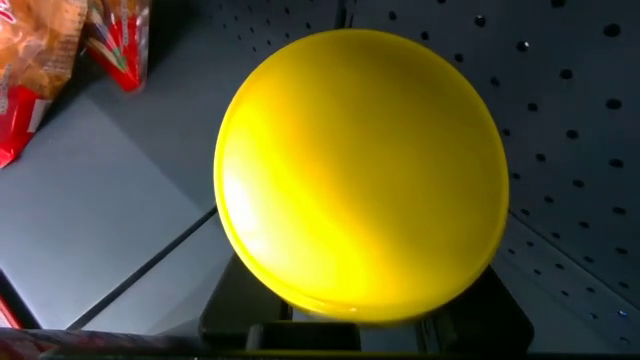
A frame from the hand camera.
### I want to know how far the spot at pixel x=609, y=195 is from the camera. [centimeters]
17.7

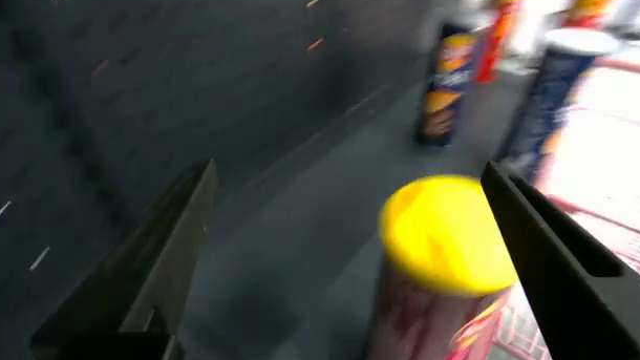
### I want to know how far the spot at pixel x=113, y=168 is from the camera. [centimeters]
29.2

